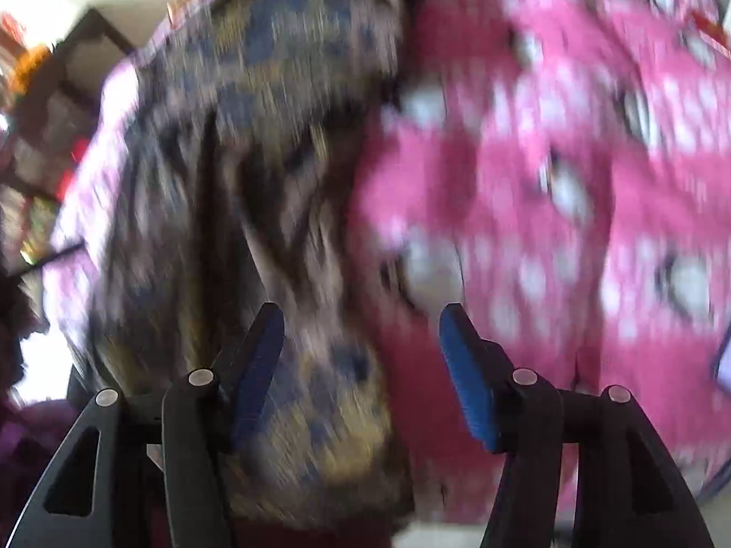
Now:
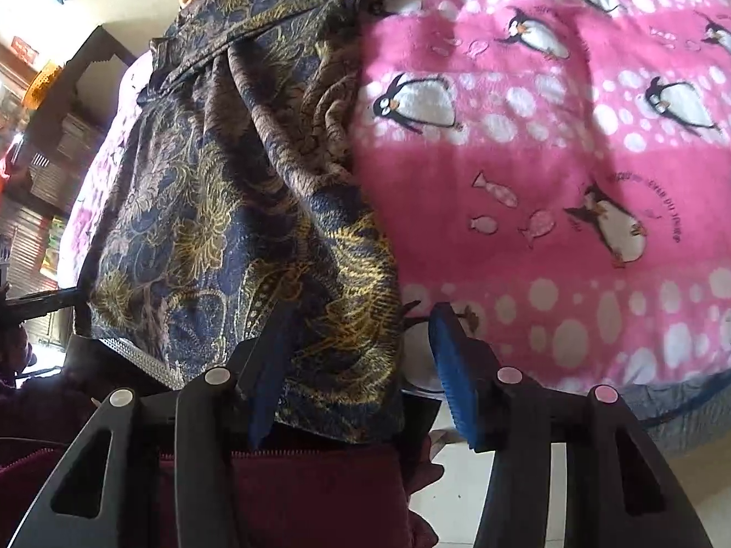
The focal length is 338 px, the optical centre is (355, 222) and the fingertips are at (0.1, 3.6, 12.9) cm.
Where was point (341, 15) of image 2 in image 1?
[349, 106]
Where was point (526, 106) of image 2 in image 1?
[537, 290]
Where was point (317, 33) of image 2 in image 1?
[318, 120]
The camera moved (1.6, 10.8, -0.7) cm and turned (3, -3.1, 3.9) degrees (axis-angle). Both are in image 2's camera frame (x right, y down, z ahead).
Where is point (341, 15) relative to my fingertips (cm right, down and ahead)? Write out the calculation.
Same point in image 1: (349, 106)
Lens distortion: too large to triangulate
Depth ≈ 25.2 cm
Right of the camera ≈ -1.2 cm
Down from the camera ≈ -17.9 cm
Offset = (right, down, depth) - fingertips = (-1.2, -17.9, 25.2) - (0.1, 3.6, 12.9) = (-1.3, -21.5, 12.3) cm
Between the fingers? no
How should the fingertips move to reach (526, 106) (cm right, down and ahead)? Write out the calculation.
Same point in image 1: (537, 290)
Lens distortion: too large to triangulate
Depth ≈ 16.9 cm
Right of the camera ≈ 9.9 cm
Down from the camera ≈ -6.7 cm
Offset = (right, down, depth) - fingertips = (9.9, -6.7, 16.9) - (0.1, 3.6, 12.9) = (9.8, -10.3, 4.0) cm
Between the fingers? no
